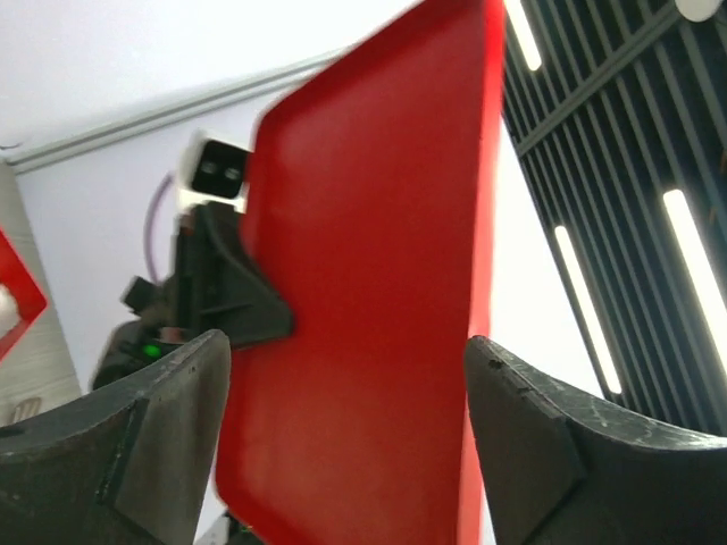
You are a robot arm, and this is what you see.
Operator: Find the distance between pixel column 419, row 334 and the camera. [millimetres] Roughly is fine.
Robot: About 197 mm.
Operator: Which of these two is further from the camera: pixel column 115, row 447, pixel column 116, row 237?
Robot: Pixel column 116, row 237.
Operator: How far away does pixel column 661, row 207 sit from the point where this was shot in millimetres? Roughly is fine.
Robot: About 2352 mm.
